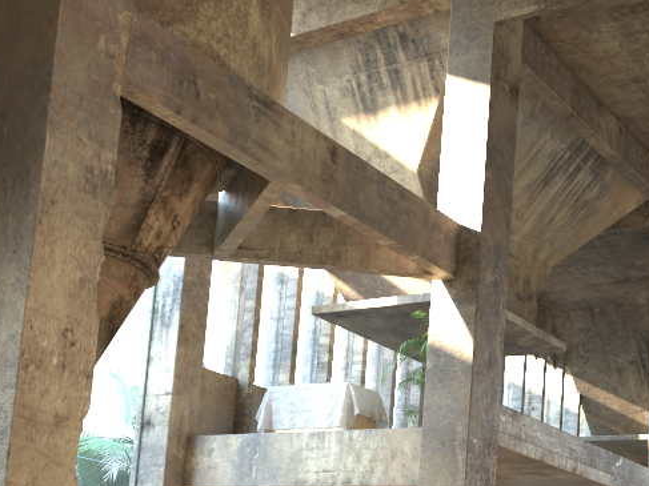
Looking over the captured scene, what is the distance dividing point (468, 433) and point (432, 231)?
2.30 m

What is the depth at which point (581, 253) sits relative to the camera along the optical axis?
22.2 metres

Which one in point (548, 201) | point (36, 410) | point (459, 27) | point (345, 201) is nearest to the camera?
point (36, 410)

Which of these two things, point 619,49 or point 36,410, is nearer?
point 36,410

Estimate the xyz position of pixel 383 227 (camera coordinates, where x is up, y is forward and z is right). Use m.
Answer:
(0.15, 12.54, 0.61)

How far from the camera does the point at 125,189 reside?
10.9 m

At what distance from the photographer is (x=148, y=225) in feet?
36.7

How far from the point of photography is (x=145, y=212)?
1112 centimetres

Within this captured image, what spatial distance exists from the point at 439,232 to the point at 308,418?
359cm

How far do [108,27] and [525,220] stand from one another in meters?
11.4

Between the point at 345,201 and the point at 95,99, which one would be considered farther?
the point at 345,201

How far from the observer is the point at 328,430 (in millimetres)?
15420

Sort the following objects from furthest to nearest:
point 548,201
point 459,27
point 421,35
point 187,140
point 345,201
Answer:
point 548,201 → point 421,35 → point 459,27 → point 345,201 → point 187,140

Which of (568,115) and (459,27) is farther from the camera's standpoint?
(568,115)

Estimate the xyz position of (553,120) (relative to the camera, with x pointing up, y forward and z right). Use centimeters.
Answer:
(172, 1767, 331)

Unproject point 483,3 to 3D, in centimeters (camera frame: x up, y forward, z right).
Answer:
(279, 1476, 188)

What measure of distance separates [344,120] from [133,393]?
138 feet

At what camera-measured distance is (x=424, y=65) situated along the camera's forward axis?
15.9 meters

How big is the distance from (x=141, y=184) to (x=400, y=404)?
52277 millimetres

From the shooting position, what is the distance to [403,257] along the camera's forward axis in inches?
541

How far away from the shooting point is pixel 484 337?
1354 centimetres

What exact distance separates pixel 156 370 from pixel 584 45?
7.12 meters

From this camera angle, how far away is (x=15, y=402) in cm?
712
